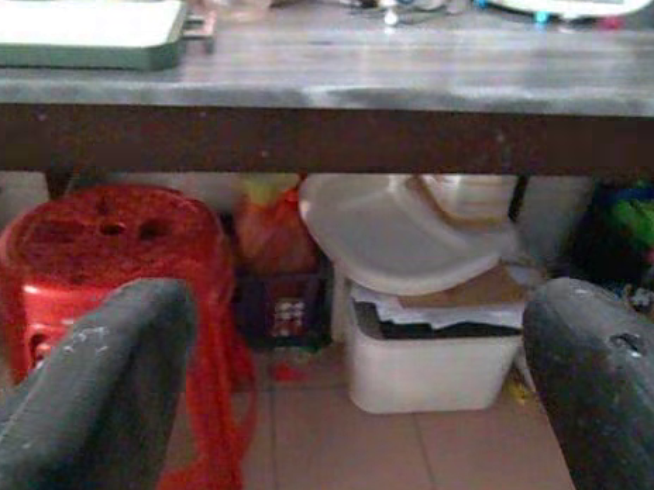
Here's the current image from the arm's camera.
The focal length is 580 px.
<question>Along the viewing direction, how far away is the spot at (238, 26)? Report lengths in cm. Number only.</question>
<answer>72.2</answer>
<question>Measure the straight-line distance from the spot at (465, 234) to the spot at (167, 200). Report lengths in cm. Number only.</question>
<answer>57.3</answer>
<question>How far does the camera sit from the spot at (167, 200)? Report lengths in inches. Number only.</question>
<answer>32.9</answer>
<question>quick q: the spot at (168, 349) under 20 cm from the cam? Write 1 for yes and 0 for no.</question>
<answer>1</answer>
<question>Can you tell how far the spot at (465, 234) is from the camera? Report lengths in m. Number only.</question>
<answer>1.112</answer>
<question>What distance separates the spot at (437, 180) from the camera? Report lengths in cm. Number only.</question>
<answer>120.9</answer>
